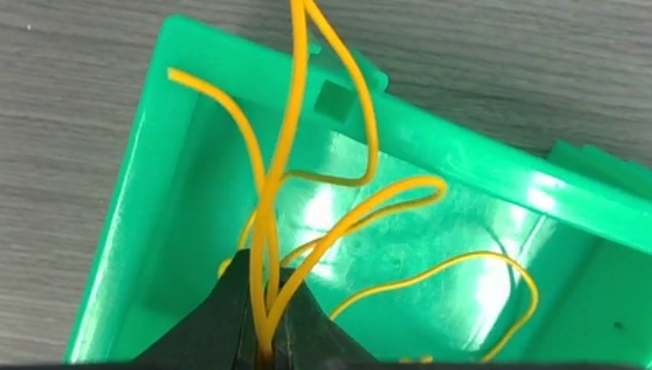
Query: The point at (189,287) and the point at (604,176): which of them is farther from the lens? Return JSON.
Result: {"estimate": "point at (189,287)"}
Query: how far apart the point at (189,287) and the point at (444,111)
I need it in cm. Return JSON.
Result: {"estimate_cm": 10.6}
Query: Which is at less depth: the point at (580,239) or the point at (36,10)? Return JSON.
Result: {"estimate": "point at (36,10)"}
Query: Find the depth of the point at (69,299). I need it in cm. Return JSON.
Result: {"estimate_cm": 20.9}
